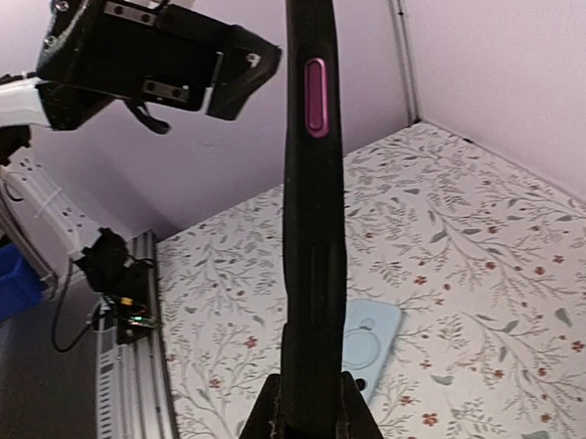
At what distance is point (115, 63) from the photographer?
182mm

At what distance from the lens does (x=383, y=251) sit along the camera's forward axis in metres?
0.511

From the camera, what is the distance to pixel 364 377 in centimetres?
35.6

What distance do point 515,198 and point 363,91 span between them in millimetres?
446

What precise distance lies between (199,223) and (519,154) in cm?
68.3

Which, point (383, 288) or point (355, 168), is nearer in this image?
point (383, 288)

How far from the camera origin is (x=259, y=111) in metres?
0.722

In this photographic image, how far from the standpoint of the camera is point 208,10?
1.877ft

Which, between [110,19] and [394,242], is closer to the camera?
[110,19]

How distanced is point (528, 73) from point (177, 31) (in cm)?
56.5

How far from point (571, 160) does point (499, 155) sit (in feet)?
0.605

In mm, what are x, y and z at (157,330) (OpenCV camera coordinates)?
(-223, 182, 515)

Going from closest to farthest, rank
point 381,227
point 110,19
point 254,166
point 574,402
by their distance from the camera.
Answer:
1. point 110,19
2. point 574,402
3. point 381,227
4. point 254,166

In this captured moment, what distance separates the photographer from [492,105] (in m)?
0.580

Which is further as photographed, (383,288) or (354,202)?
(354,202)

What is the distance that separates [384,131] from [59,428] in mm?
961

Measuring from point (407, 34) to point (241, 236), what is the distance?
607 mm

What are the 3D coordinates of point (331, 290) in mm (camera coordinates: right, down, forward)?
(8, 14, 68)

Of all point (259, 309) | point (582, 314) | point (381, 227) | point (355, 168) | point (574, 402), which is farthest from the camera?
point (355, 168)

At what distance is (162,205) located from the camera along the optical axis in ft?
2.461

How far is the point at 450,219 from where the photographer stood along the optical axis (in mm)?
516

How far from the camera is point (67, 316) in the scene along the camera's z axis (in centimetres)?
60.1

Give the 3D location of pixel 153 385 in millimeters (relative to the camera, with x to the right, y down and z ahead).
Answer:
(-203, 240, 429)
